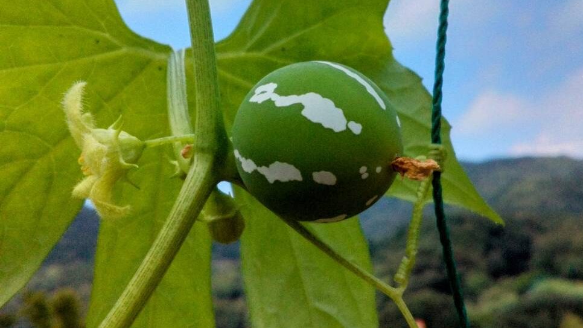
Q: Any idea how wide the green round fruit is (cm)? Answer in JSON.
A: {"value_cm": 2.0}
Q: In this picture, how far from the camera is the dried brown stem tip (cm)? Answer in JSON.
A: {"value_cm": 11.1}
